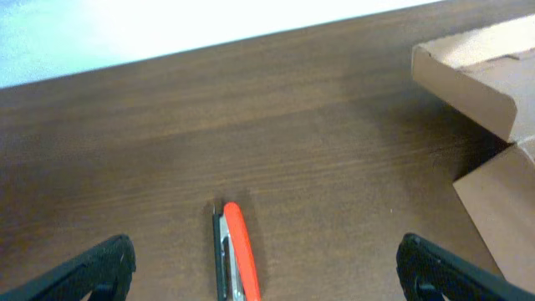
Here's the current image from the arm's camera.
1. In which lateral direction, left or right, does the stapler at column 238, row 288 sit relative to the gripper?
For the stapler at column 238, row 288, it's left.
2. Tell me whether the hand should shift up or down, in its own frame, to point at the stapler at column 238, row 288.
It's down.
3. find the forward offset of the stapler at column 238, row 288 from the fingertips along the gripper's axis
Still 0.111 metres.
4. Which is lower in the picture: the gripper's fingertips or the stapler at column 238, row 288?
In the picture, the stapler at column 238, row 288 appears lower than the gripper's fingertips.
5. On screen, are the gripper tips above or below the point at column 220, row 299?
In the shot, the gripper tips are above the point at column 220, row 299.
